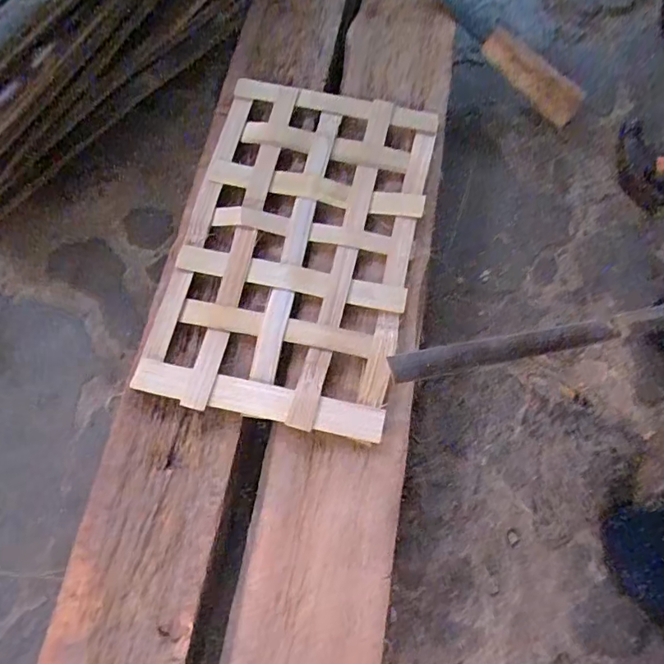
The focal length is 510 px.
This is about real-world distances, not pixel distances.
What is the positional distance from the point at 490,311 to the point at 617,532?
236 mm

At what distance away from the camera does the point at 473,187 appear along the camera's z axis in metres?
0.558

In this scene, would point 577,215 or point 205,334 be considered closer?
point 205,334

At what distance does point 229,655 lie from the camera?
386mm

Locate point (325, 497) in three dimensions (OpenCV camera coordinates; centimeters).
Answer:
(-0.6, 13.8, 42.6)

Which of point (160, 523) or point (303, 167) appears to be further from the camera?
point (303, 167)

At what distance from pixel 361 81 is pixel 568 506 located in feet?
1.586

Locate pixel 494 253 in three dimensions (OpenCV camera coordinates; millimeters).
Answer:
(177, -85, 559)

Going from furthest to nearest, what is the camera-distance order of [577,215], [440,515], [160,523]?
1. [577,215]
2. [440,515]
3. [160,523]

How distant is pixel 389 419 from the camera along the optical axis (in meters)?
0.439

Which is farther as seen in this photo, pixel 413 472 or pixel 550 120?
pixel 550 120

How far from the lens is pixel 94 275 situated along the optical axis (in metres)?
0.542

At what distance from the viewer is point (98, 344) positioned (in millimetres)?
529

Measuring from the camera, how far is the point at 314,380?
1.465 ft

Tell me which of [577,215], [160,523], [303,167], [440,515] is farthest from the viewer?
[577,215]

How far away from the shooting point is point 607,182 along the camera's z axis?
592 millimetres

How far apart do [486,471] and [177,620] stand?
0.293 meters

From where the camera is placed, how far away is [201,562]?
41.4cm

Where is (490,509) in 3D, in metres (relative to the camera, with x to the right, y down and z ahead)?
(0.147, 0.164, 0.476)

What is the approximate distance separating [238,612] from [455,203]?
1.428 feet

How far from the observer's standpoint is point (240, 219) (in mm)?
498

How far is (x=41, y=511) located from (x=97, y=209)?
312 millimetres

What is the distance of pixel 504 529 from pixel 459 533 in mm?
42
